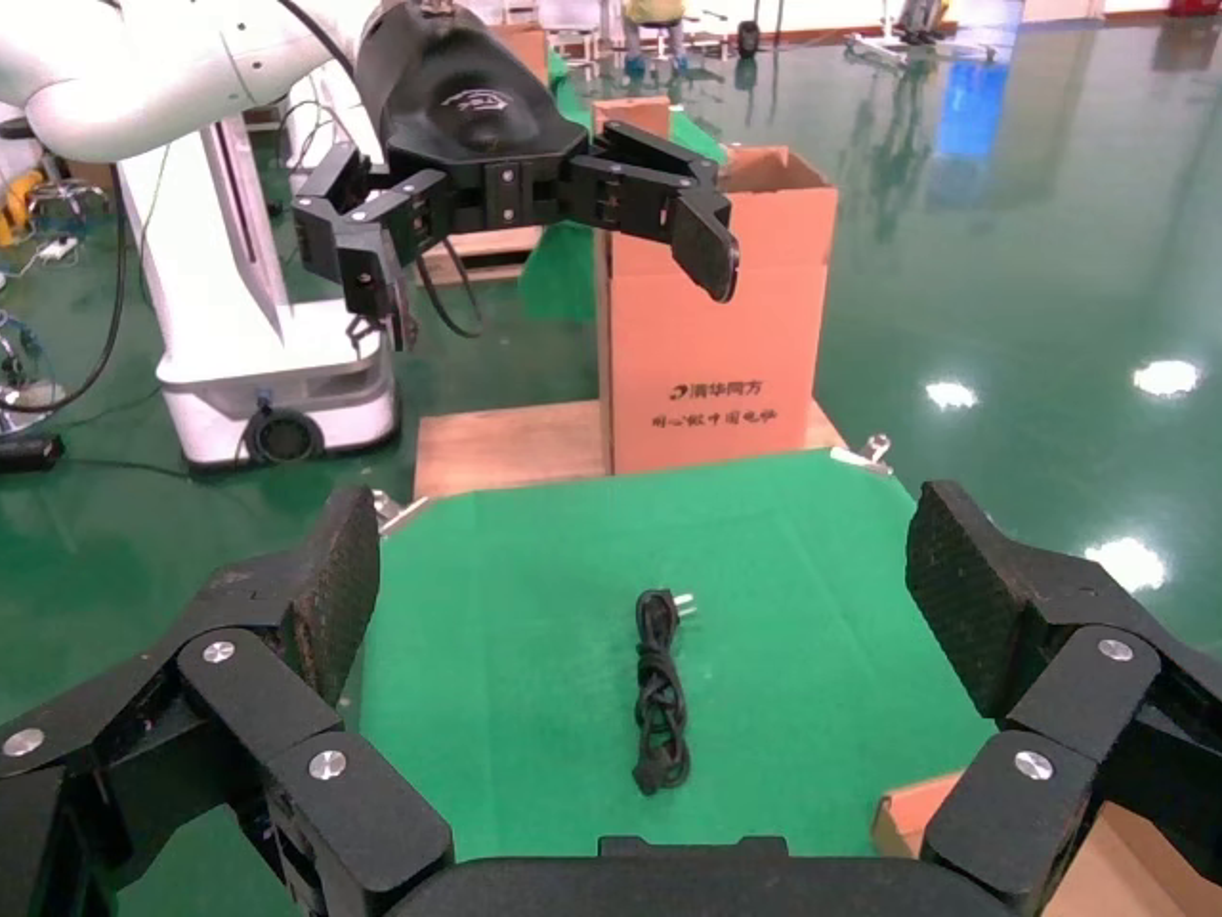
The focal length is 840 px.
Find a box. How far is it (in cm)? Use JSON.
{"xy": [705, 362], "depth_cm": 142.0}
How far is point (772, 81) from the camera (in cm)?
455.0
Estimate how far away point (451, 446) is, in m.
2.051
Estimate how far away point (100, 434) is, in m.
2.341
